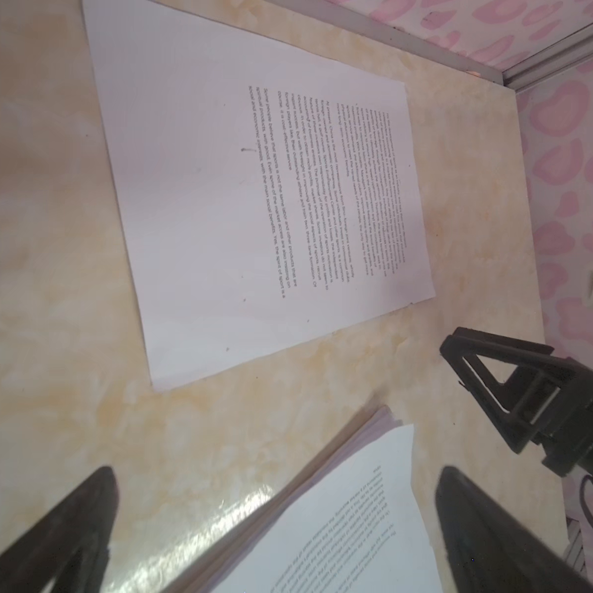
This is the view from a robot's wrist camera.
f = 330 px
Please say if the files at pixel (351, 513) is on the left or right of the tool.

right

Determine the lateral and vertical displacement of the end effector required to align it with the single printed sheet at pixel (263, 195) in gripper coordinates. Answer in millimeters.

left by 6; up by 41

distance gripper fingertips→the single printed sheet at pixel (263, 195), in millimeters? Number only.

188

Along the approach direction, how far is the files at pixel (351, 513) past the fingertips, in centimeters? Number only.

10.7

